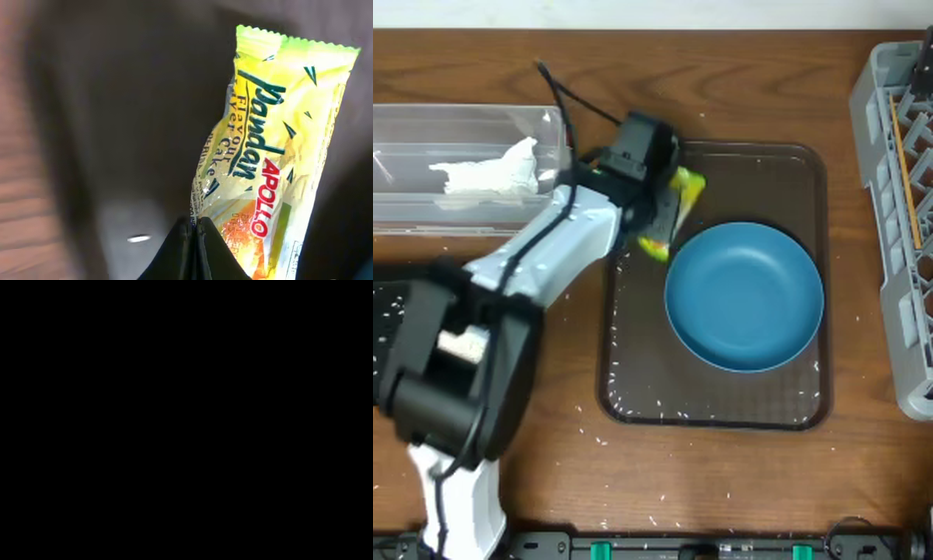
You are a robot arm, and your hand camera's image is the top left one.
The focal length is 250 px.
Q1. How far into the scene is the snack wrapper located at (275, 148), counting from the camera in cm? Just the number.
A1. 10.6

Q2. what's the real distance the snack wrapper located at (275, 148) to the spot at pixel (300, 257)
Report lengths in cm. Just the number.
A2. 7.1

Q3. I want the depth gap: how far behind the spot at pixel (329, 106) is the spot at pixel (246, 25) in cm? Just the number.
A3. 2.7

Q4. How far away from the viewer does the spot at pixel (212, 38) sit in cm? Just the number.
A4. 13.3

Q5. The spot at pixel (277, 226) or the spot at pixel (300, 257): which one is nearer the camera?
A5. spot at pixel (277, 226)

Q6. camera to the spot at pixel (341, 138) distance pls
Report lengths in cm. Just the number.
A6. 13.5

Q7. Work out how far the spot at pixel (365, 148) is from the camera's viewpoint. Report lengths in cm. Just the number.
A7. 13.6

